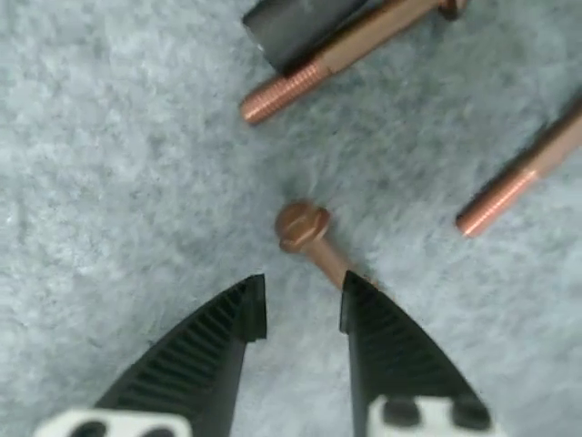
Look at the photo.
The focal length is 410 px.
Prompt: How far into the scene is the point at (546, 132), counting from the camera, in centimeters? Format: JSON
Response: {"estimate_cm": 13.8}

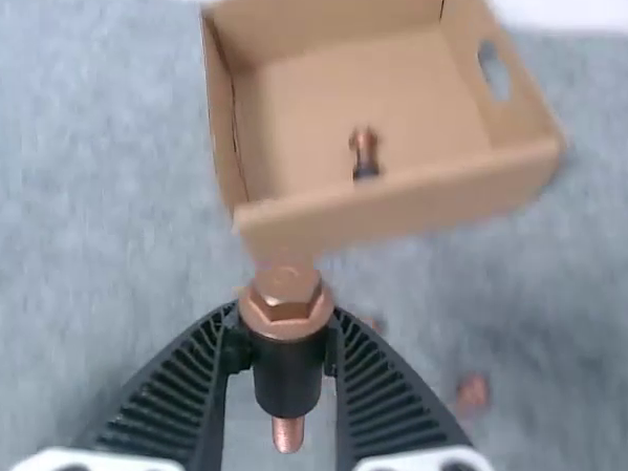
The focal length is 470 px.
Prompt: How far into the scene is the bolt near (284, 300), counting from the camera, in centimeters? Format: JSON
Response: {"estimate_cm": 10.8}

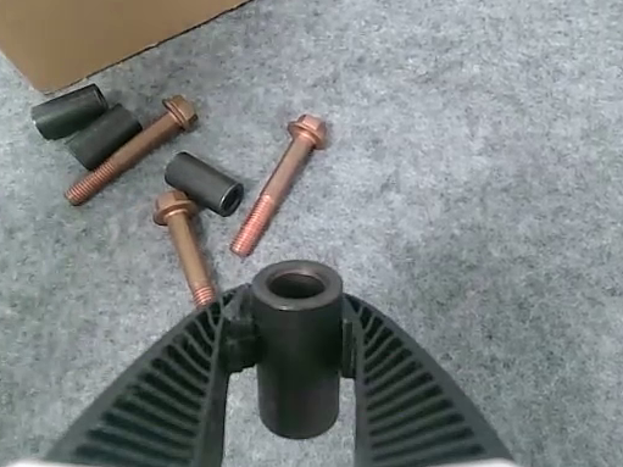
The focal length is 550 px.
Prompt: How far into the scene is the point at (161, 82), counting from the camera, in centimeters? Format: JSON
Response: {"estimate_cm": 30.3}

